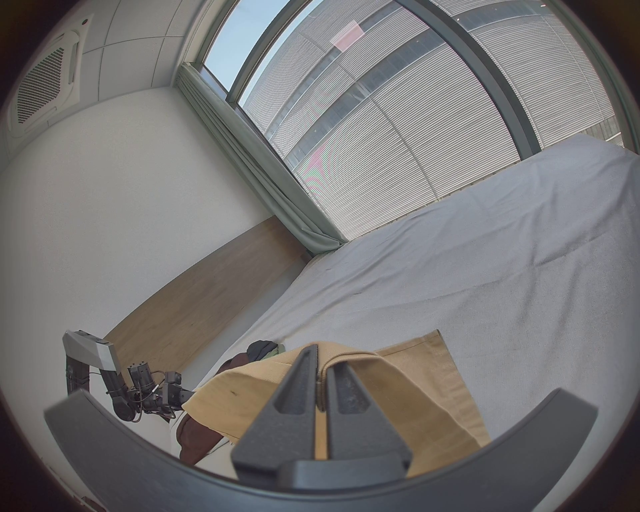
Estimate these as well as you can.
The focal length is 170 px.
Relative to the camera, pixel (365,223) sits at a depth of 46.3 inches.
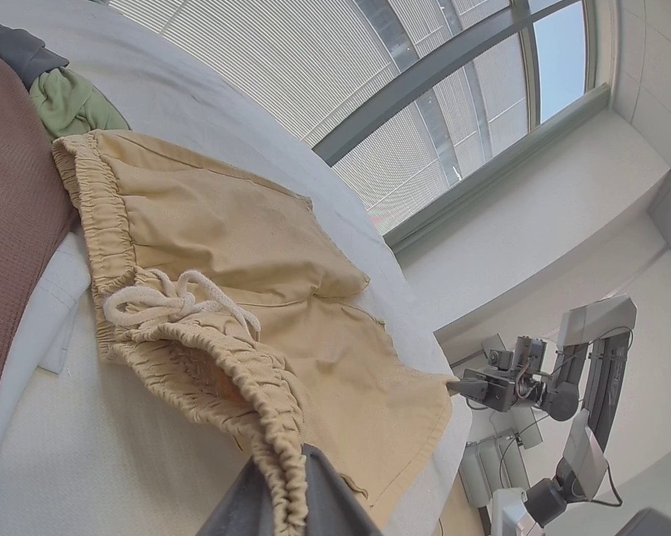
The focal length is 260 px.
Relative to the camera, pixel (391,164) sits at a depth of 68.7 inches.
